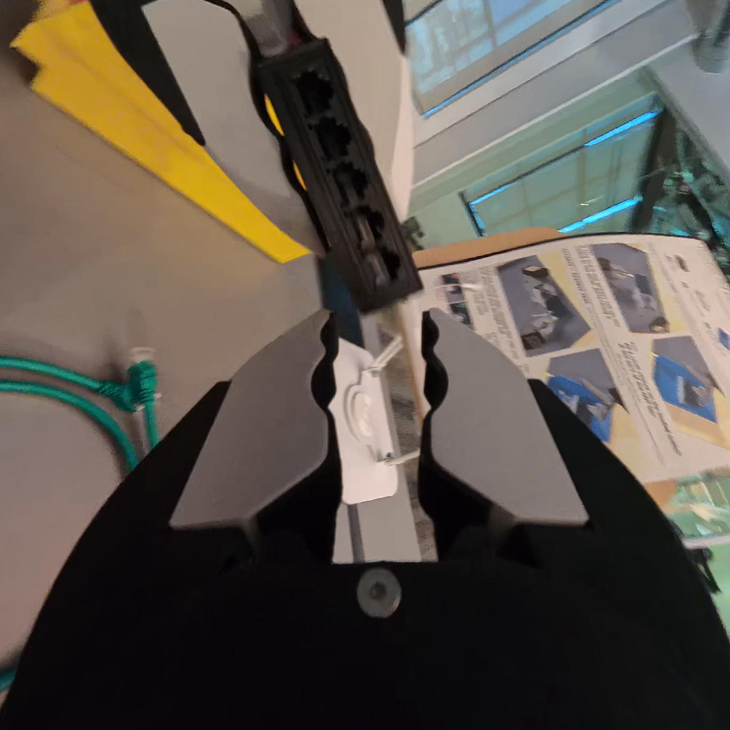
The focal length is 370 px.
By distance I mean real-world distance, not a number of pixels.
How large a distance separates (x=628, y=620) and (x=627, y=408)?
0.397 meters

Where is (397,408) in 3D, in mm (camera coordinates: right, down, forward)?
(199, 243, 2201)

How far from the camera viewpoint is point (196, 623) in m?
0.052

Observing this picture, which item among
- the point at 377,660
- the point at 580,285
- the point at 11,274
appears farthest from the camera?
the point at 580,285

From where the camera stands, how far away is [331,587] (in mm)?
54

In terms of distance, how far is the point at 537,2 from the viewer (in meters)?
2.368

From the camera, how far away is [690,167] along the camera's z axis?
3043 mm

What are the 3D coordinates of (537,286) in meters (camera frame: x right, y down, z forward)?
(0.208, -0.096, 0.425)

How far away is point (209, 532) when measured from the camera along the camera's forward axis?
0.216 ft

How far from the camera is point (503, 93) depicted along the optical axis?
2895mm

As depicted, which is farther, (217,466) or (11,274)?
(11,274)

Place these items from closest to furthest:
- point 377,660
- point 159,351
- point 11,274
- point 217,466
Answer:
point 377,660 → point 217,466 → point 11,274 → point 159,351

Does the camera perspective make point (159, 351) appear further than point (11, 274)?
Yes

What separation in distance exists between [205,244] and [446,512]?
384 millimetres

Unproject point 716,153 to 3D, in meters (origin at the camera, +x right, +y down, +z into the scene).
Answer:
(2.323, -1.401, 2.198)

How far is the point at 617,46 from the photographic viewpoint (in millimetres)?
2514

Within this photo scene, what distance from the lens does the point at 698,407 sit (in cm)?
37.1

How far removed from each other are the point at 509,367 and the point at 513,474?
1.37 inches

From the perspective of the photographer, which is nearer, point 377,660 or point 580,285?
point 377,660

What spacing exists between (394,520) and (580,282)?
401 mm

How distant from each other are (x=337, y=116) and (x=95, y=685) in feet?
0.433

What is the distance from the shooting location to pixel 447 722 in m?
0.043

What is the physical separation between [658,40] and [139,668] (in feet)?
13.085
